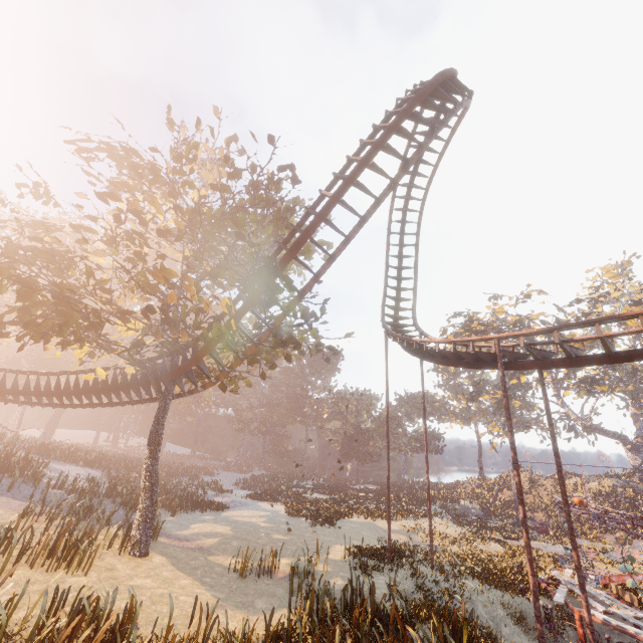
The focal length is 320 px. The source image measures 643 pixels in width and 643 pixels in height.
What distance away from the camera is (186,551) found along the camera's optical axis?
14789 millimetres

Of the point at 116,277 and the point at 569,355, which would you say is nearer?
the point at 569,355

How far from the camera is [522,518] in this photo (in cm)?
904

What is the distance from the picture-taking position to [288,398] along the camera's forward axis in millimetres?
68062

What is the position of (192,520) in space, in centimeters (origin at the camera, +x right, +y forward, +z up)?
(-841, 2095, -1300)

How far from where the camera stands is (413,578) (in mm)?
13898

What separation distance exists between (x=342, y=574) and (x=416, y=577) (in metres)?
3.10

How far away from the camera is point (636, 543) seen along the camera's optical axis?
28859mm

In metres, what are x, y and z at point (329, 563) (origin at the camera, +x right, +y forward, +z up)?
(0.35, 15.14, -11.38)

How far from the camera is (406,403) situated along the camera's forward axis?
228ft

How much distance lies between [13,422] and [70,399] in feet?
240

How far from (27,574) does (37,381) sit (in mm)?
14930

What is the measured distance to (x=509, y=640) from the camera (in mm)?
11555

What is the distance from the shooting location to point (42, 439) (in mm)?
46469

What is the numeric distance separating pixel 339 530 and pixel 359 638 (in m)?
14.2

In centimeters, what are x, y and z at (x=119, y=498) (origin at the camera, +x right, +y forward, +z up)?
(-1305, 2072, -1143)

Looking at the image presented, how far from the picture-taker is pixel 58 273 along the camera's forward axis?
12.4 m

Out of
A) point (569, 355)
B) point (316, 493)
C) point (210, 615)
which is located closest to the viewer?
point (210, 615)

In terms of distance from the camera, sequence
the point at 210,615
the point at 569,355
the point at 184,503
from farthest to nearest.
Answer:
the point at 184,503, the point at 569,355, the point at 210,615

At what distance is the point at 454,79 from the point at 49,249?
60.6 ft

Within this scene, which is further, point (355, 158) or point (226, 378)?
point (226, 378)

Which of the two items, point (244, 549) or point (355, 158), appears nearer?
point (355, 158)

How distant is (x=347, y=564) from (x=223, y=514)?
39.8 ft
